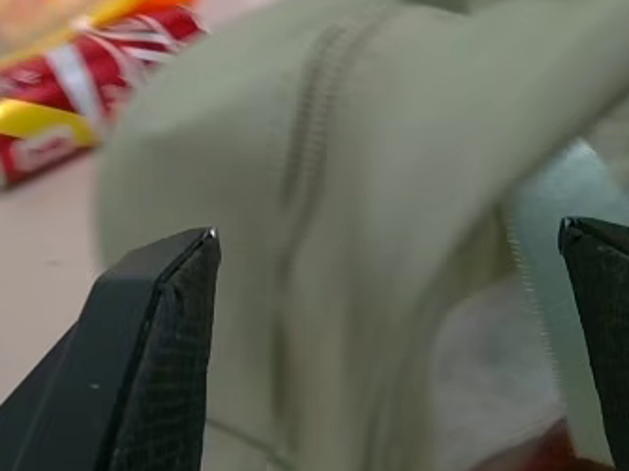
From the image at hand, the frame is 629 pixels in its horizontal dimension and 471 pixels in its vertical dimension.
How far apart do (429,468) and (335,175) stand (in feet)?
0.171

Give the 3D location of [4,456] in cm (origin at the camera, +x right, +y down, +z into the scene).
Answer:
(-2.5, 1.8, 6.2)

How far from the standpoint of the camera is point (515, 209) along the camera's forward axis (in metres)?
0.123

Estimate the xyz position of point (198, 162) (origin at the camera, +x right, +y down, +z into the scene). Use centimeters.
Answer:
(-2.1, -1.4, 13.8)

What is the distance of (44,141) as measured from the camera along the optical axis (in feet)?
1.192

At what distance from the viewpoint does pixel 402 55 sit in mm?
127

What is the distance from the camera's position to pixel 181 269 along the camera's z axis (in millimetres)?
86

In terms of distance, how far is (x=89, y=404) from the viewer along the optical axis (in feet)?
0.211

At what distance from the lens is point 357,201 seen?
0.120 m

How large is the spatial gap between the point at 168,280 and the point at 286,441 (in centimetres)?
7.4

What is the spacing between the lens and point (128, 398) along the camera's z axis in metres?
0.065

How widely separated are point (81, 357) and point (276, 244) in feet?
0.223

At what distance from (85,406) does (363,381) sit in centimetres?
6.7

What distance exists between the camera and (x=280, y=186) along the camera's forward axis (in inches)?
5.17

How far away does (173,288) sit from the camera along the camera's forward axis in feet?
0.262

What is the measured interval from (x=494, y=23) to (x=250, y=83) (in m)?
0.045

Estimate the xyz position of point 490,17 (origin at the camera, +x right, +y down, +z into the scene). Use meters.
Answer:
(0.032, -0.040, 0.133)
